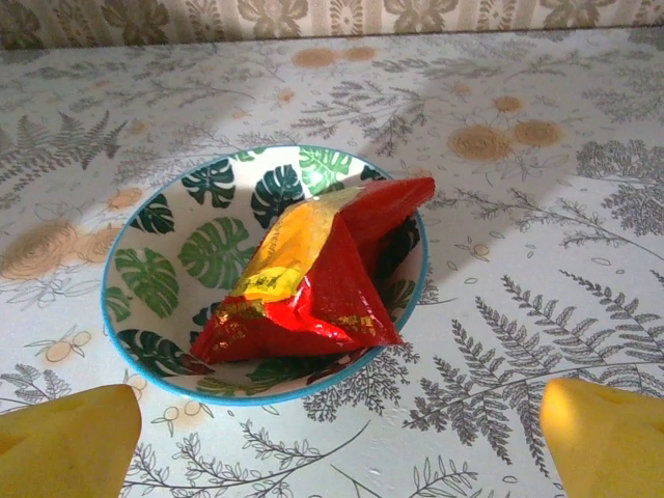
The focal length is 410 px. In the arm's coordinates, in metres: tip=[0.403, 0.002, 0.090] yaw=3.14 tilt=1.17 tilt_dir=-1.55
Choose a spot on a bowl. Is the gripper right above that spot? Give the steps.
Bowl: pixel (156, 265)
Going straight down, the gripper lands at: (352, 479)
Gap right in the image ≈ -0.077 m
Gap up in the image ≈ 0.074 m
Image right, in the arm's axes = (cos(yaw), sin(yaw)) = (cos(3.14), sin(3.14)) = (-1.000, 0.002)
Image up, in the arm's axes = (-sin(yaw), cos(yaw)) = (-0.002, -1.000)
Move = gap right * image right + gap up * image up = -0.077 * (-1.000, 0.002) + 0.074 * (-0.002, -1.000) = (0.077, -0.074) m
New position = tip + move = (0.403, 0.002) + (0.077, -0.074) = (0.480, -0.072) m
Length of the move = sqrt(0.077^2 + (-0.074)^2) = 0.107 m
Lined up (within 0.02 m)? 0.107 >= 0.02, so no
